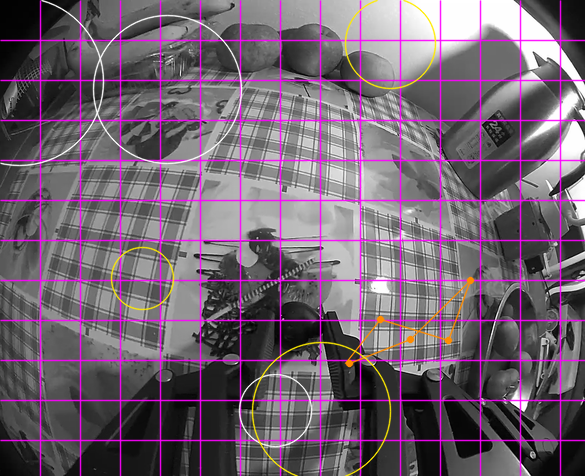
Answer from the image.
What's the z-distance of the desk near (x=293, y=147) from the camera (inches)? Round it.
7 inches
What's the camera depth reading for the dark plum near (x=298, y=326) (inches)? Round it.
5 inches
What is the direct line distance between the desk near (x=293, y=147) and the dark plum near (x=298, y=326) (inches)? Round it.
5 inches
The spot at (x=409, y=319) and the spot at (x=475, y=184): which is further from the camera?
the spot at (x=475, y=184)
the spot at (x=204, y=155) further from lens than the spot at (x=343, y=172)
no
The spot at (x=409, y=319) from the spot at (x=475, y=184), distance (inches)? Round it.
9 inches
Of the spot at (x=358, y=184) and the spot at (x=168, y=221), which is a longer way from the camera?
the spot at (x=358, y=184)
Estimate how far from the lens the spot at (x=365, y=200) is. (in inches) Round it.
7 inches
